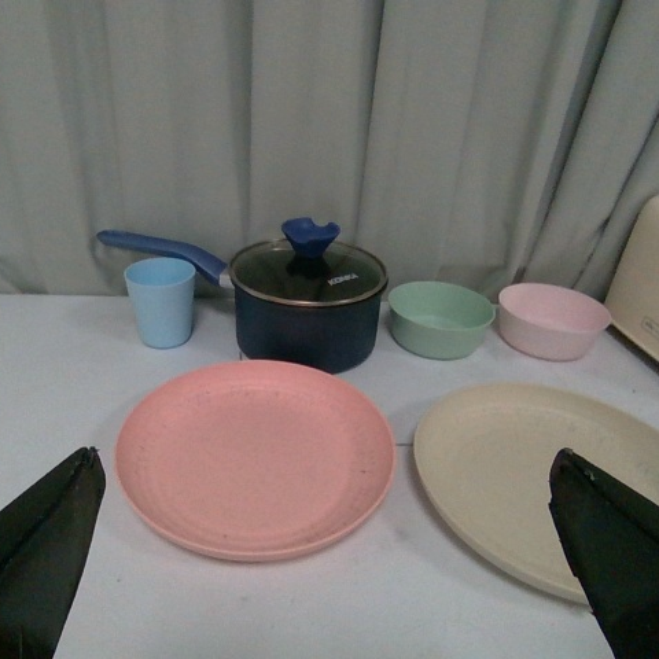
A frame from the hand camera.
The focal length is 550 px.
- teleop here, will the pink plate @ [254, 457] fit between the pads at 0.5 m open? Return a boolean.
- True
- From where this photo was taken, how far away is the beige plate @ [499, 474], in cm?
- 44.4 cm.
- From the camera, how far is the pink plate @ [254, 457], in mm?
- 469 mm.
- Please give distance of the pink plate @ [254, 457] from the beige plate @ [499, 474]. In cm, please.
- 20.1 cm.
